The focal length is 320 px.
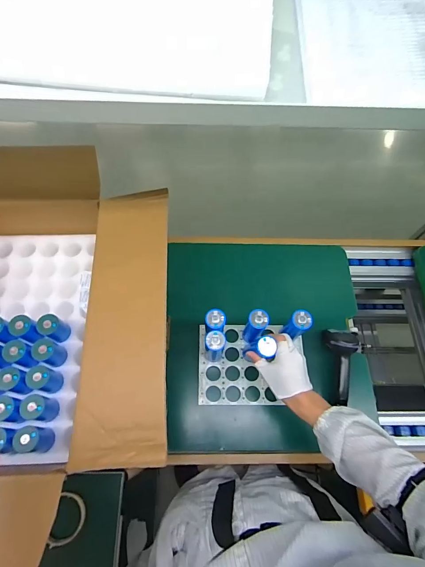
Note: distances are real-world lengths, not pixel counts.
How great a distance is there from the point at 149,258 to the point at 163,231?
0.061 metres

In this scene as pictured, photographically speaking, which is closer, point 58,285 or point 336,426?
point 336,426

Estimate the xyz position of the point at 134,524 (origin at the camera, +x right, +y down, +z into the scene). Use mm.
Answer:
(-217, 673, 886)

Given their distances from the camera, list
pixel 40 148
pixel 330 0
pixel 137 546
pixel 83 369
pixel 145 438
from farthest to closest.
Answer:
pixel 137 546, pixel 40 148, pixel 83 369, pixel 145 438, pixel 330 0

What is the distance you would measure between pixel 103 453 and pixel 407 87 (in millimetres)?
581

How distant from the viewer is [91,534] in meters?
0.628

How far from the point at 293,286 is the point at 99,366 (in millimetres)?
624

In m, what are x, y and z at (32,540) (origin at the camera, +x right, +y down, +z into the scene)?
(-0.223, 0.318, 0.393)

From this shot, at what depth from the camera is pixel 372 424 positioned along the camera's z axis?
1.687 ft

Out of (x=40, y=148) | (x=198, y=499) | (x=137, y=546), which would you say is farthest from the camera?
(x=137, y=546)

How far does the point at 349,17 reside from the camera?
1.158ft

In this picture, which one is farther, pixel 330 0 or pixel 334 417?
pixel 334 417

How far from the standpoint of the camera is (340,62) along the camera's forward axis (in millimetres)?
340

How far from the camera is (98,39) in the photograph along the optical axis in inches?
16.84

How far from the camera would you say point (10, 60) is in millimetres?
414

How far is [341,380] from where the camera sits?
26.74 inches

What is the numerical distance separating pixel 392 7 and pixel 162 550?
0.789 meters

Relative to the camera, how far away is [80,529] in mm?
629

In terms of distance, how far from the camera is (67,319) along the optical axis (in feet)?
2.160

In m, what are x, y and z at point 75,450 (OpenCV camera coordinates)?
(-0.195, 0.238, 0.452)

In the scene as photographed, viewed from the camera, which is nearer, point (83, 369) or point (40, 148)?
point (83, 369)

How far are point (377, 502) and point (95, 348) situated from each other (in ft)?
1.541

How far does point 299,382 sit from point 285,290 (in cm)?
42.0
